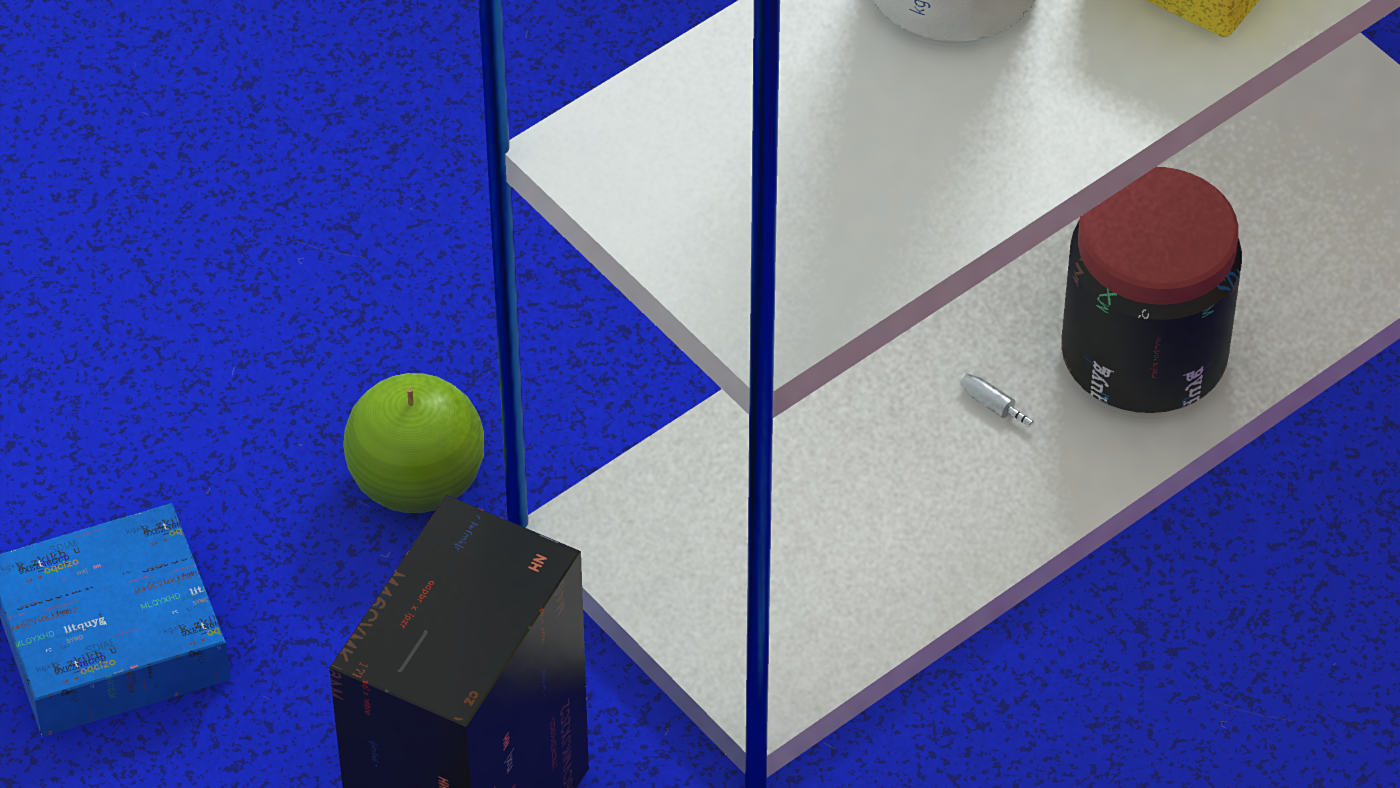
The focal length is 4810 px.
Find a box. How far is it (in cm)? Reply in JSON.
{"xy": [109, 620], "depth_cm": 213.4}
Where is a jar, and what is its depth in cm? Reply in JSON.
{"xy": [1152, 293], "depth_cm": 214.9}
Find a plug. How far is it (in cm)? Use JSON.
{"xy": [992, 398], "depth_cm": 221.4}
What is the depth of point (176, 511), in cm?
220.9
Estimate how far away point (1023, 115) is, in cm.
198.6
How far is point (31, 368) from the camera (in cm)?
226.0
